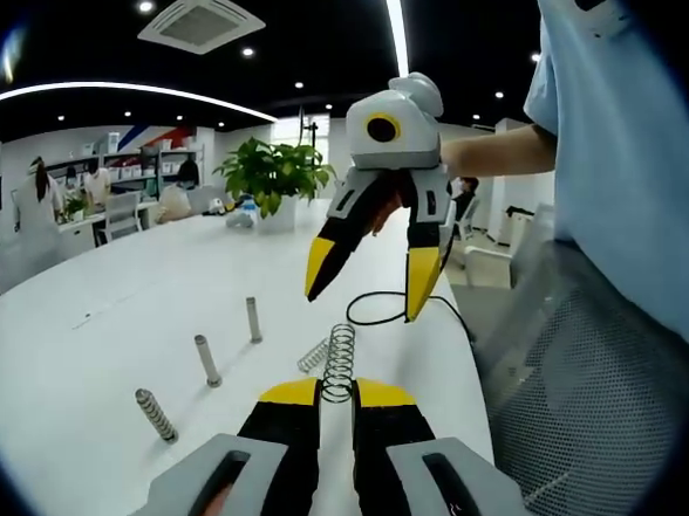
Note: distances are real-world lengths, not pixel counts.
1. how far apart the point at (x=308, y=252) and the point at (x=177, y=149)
Roughly 596.1 centimeters.
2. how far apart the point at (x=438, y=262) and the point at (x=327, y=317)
Roughly 22.1 centimeters.
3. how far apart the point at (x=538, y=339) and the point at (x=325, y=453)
Roughly 23.4 centimeters.
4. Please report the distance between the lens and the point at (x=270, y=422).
Roughly 6.3 centimeters.
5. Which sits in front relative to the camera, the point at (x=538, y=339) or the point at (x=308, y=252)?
The point at (x=538, y=339).
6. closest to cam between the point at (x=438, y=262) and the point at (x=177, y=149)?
The point at (x=438, y=262).
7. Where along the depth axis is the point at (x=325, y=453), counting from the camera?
Roughly 14.6 centimeters.
